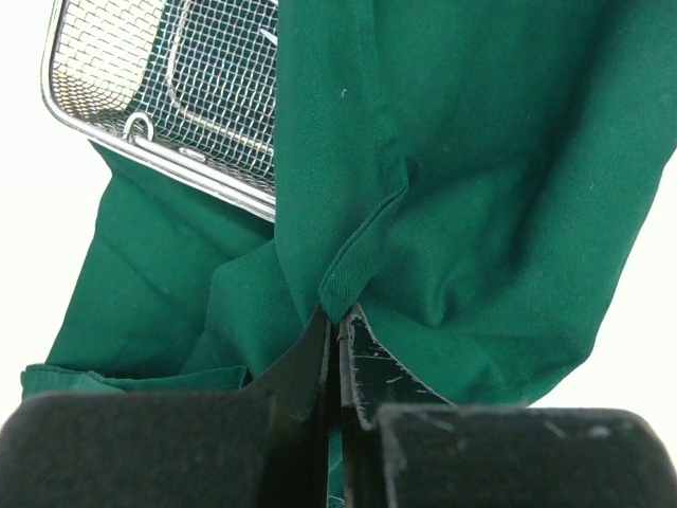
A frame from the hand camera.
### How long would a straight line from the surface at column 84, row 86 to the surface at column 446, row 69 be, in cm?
18.6

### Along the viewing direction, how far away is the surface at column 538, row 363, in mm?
193

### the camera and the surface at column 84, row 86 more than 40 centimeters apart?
no

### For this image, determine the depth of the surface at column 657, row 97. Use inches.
6.4

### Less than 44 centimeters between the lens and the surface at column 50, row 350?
yes

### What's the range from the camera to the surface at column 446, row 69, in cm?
19.4

